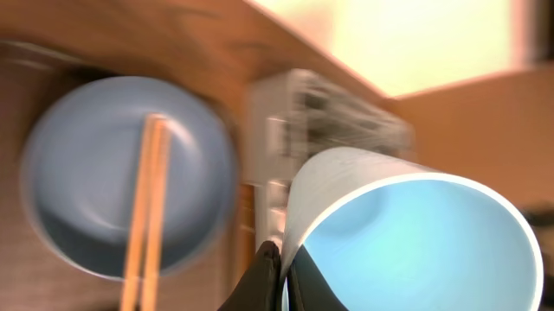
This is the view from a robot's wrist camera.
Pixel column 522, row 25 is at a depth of 571 millimeters.
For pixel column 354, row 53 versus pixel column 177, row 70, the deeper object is pixel column 354, row 53.
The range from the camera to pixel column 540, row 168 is 692 millimeters.
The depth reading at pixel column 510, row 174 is 730 millimeters.
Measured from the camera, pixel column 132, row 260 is 259 millimeters away.
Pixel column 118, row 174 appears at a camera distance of 303 millimeters.
